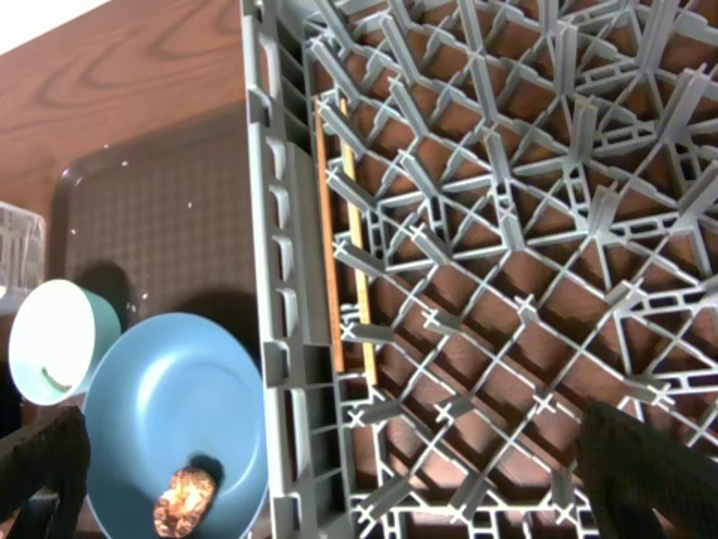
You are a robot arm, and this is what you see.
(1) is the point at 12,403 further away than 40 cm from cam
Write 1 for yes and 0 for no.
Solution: 1
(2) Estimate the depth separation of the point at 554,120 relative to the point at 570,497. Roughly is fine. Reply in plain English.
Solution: 27 cm behind.
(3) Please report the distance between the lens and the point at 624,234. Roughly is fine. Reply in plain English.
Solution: About 33 cm.
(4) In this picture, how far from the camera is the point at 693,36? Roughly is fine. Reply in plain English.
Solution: Depth: 34 cm.
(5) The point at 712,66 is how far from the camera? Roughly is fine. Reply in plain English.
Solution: I'd say 33 cm.
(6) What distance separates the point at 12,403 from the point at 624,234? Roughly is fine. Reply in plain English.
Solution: I get 62 cm.
